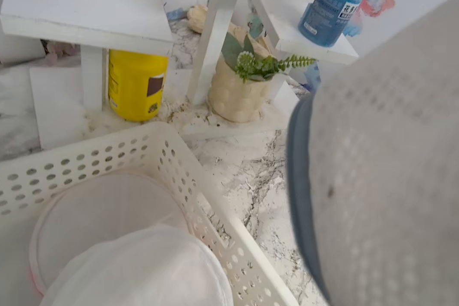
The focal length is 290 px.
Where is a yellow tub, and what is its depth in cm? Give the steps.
Location: (137, 85)
Endpoints: (107, 83), (162, 91)
Size in the image = sqrt((162 - 107)^2 + (91 - 83)^2) = 56 px
True size: about 7.1 cm
Distance from the camera = focal length * true size / size in the image = 290 * 7.1 / 56 = 36.8 cm
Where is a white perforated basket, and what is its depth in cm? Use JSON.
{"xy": [80, 172], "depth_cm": 30.5}
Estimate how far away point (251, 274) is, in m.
0.30
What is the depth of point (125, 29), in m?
0.29
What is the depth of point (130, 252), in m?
0.25
